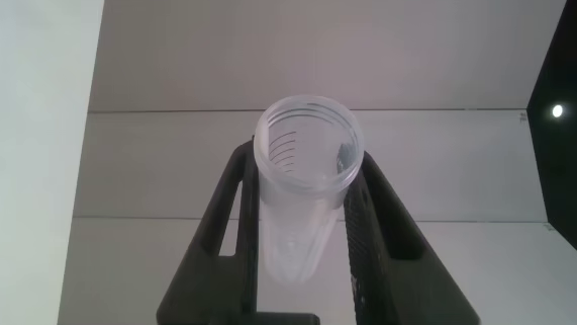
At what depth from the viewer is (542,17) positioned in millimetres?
1059

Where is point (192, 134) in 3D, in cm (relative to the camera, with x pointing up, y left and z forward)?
(10.3, 35.2, 118.5)

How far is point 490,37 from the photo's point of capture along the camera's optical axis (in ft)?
3.59

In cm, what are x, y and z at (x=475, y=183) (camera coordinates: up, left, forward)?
(-7.4, -64.5, 116.0)

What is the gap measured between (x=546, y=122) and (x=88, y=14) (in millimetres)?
2296

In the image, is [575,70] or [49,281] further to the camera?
[575,70]

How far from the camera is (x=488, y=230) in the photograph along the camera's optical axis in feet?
3.55

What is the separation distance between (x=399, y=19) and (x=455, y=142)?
473 mm

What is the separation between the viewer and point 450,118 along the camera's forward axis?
1.23 metres

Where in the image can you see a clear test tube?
[299, 189]

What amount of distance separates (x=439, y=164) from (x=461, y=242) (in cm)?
28.1

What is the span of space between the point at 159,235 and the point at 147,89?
53.0 centimetres

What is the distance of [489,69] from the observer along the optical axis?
115.4 cm

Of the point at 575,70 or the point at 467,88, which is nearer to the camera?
the point at 467,88

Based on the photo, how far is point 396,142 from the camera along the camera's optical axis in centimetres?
120.0

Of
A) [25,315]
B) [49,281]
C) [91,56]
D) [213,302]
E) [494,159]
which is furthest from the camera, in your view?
[494,159]

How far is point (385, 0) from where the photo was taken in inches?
40.71

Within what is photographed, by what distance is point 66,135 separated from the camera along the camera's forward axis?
323 millimetres
